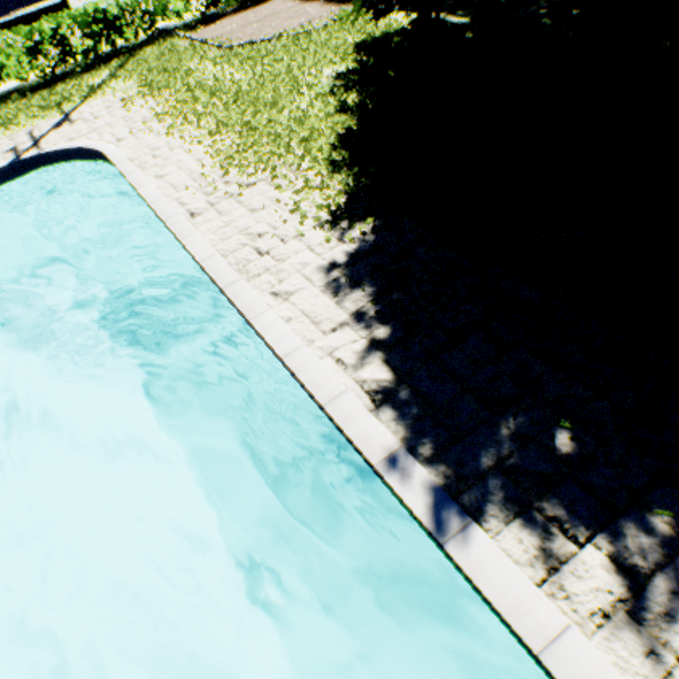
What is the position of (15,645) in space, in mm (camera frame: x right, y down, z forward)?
(-4132, 3861, 6540)

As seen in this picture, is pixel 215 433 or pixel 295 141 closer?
pixel 215 433

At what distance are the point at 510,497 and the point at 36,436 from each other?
8467mm

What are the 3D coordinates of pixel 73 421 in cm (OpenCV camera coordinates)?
(-493, 149, 925)

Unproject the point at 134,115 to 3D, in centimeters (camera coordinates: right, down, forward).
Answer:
(-540, -591, 1268)

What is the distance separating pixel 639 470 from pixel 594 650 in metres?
1.40

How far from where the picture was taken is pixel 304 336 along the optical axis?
19.4 feet

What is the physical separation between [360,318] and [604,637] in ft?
11.4

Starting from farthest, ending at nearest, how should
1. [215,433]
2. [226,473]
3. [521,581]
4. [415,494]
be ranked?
[215,433], [226,473], [415,494], [521,581]

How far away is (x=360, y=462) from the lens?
17.3 feet

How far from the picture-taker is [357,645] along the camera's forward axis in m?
5.88

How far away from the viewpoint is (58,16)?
54.6 ft

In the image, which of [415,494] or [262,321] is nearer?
[415,494]

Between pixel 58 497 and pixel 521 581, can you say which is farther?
pixel 58 497

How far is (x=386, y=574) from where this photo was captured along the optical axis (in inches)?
250

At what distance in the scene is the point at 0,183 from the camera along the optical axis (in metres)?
12.1

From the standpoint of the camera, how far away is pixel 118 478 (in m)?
8.12

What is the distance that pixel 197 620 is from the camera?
6364 millimetres

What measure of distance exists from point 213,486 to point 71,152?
30.9 ft

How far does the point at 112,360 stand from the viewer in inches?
406

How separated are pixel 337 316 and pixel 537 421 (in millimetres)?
2412

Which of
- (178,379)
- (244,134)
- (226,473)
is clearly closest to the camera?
(226,473)

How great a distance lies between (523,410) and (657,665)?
190cm
